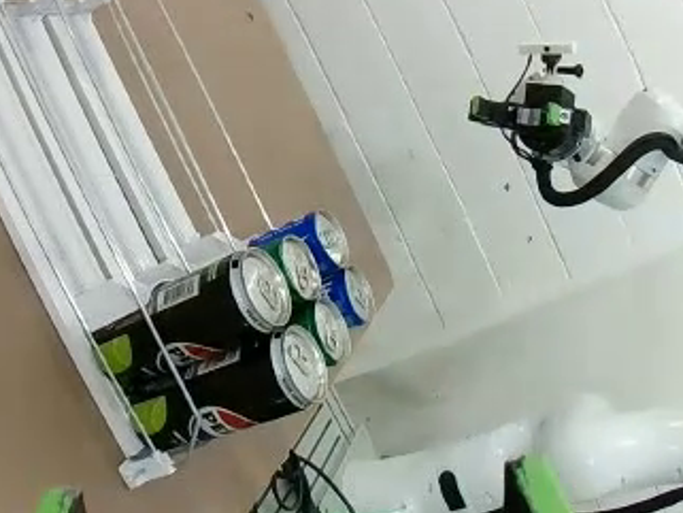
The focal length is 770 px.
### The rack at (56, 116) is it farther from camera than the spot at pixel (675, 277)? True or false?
false

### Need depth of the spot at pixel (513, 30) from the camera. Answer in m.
1.94 m

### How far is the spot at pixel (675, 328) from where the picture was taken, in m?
1.98 m

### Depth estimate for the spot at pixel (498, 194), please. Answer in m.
2.05 m

